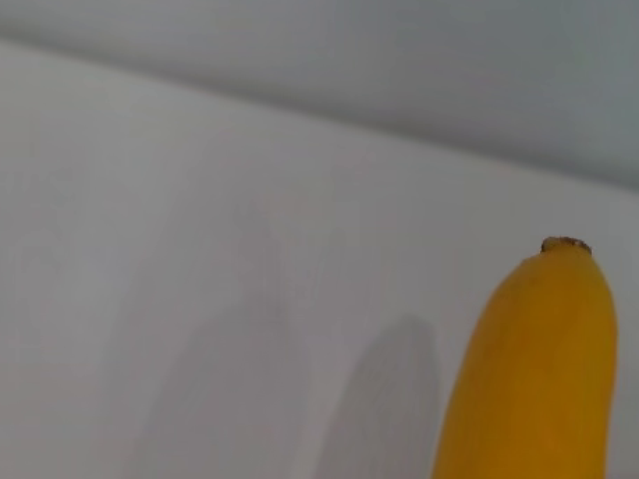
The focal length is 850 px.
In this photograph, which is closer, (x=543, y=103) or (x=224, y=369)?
(x=224, y=369)

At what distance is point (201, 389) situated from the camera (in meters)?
0.283

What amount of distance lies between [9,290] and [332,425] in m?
0.117

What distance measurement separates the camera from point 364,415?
299 mm

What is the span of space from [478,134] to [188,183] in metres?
0.168

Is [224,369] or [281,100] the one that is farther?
[281,100]

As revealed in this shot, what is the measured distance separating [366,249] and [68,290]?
123 mm

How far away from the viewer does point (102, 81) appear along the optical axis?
0.358 metres

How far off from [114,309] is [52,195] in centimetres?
5.4

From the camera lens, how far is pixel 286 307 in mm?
317

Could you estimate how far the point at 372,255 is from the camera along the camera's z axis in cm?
34.9

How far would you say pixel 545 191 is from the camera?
1.372 ft

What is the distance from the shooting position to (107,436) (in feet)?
0.856

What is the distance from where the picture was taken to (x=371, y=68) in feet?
1.303

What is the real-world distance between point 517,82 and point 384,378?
0.173 meters

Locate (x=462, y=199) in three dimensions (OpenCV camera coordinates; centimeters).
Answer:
(6.6, -1.8, 39.2)

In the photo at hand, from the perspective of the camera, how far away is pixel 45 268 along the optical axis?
0.291 metres

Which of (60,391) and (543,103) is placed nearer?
(60,391)

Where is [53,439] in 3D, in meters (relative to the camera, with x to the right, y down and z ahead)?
(-0.080, 0.060, 0.254)

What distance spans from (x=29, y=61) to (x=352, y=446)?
0.669 ft

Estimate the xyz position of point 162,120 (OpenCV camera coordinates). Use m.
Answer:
(-0.066, -0.050, 0.356)
